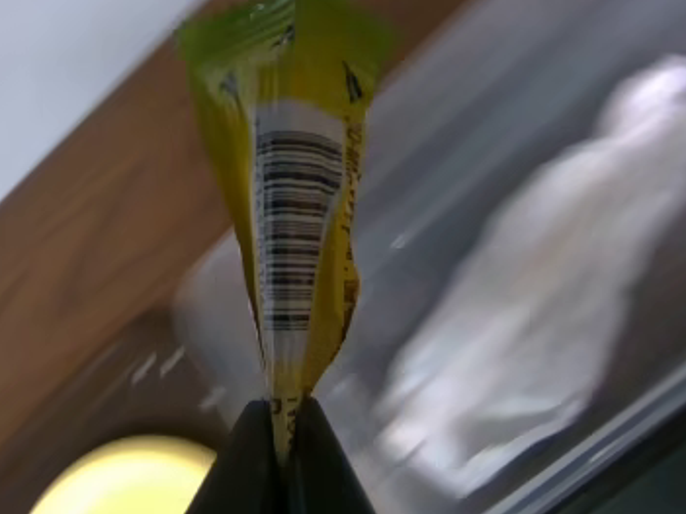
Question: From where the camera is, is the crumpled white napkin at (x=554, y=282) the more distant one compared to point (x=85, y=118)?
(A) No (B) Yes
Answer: A

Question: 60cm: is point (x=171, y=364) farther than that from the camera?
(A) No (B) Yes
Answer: A

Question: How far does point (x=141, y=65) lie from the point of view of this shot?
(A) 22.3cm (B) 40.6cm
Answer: B

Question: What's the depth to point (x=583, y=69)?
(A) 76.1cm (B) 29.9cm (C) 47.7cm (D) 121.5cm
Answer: B

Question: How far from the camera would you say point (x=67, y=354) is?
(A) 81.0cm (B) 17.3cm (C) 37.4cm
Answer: C

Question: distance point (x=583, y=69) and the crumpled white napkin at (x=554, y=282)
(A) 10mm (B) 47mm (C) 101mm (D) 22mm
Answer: C

